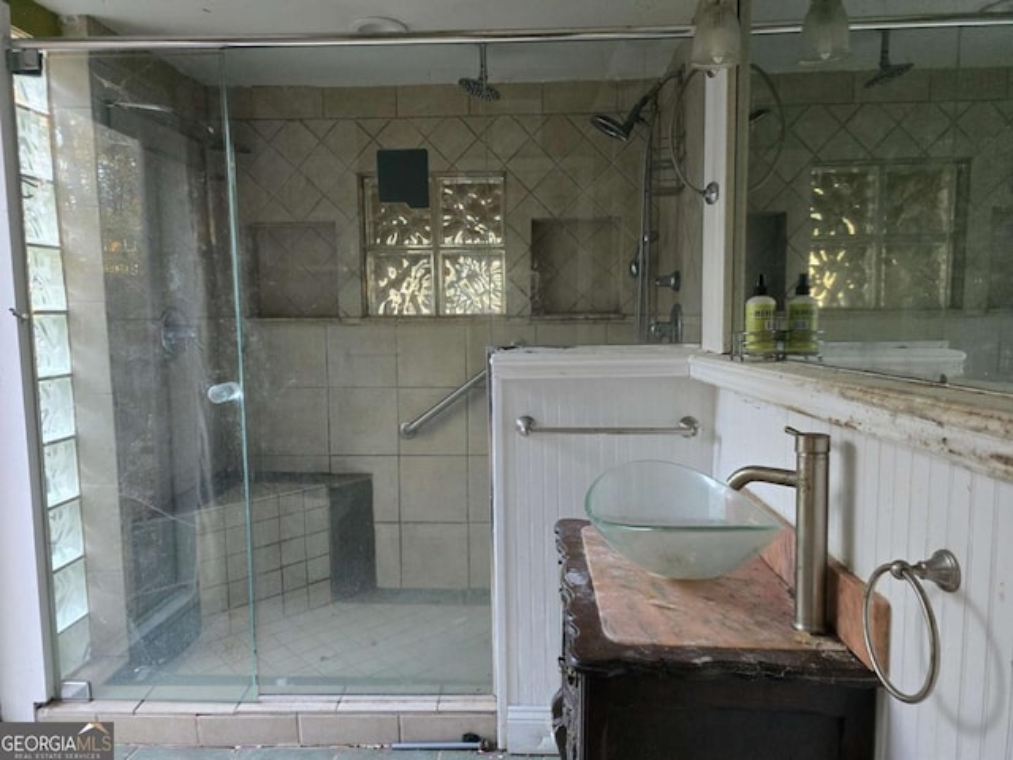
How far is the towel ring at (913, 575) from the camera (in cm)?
58.7
